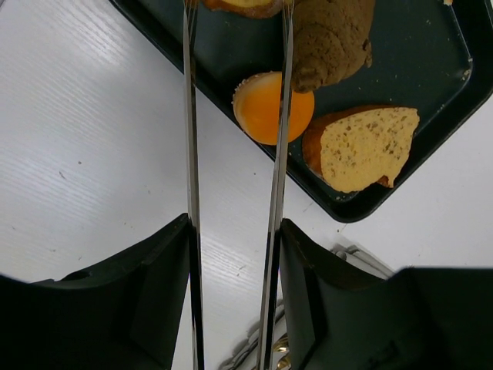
- how far do the fingers have to go forward to get to the black tray at (432, 65)
A rough figure will do.
- 8 in.
- How far must the arm move sideways so the gripper is aligned with the black tray at (432, 65)? A rough figure will do.
- Right: 8 in.
